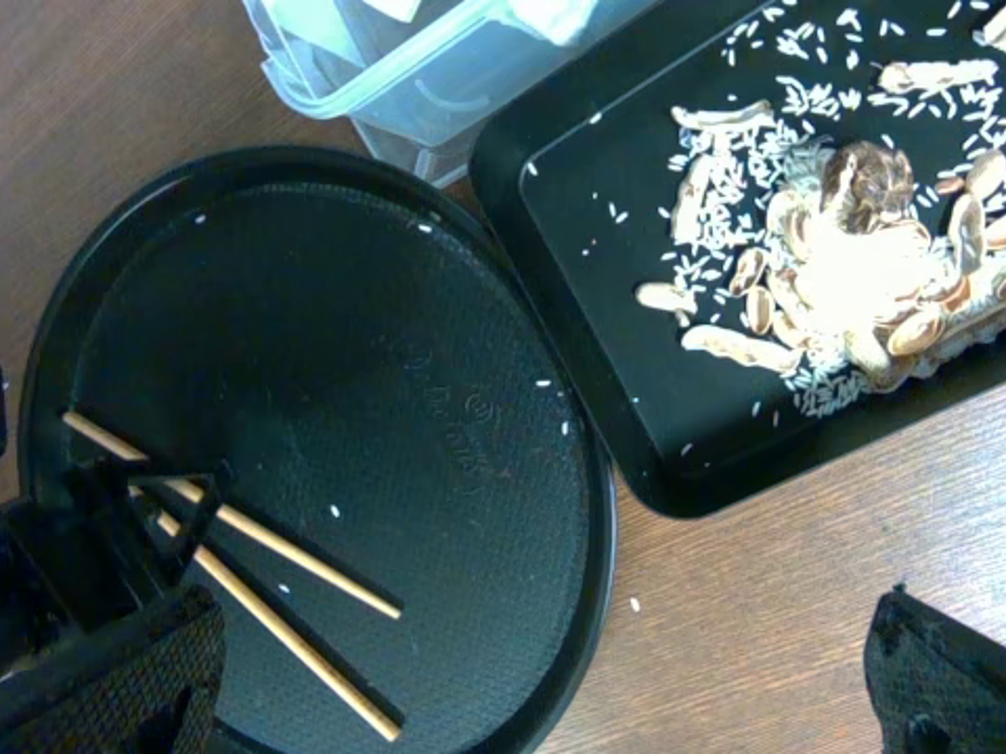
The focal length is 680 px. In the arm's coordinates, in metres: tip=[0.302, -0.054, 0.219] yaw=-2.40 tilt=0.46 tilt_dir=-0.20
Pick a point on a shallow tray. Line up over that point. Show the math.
Shallow tray: pixel (598, 398)
Going straight down, the gripper lands at: (680, 421)
Gap right in the picture ≈ -0.035 m
Gap up in the picture ≈ 0.010 m
Picture right, in the arm's axes = (cos(yaw), sin(yaw)) = (cos(-2.40), sin(-2.40)) = (-0.737, -0.675)
Picture up, in the arm's axes = (-sin(yaw), cos(yaw)) = (0.675, -0.737)
Move = gap right · picture right + gap up · picture up = -0.035 · (-0.737, -0.675) + 0.010 · (0.675, -0.737) = (0.033, 0.016) m
New position = tip + move = (0.302, -0.054) + (0.033, 0.016) = (0.335, -0.038) m
Distance to move = √(0.033² + 0.016²) = 0.037 m
Lined up already (within 0.02 m)? 0.037 ≥ 0.02, so no
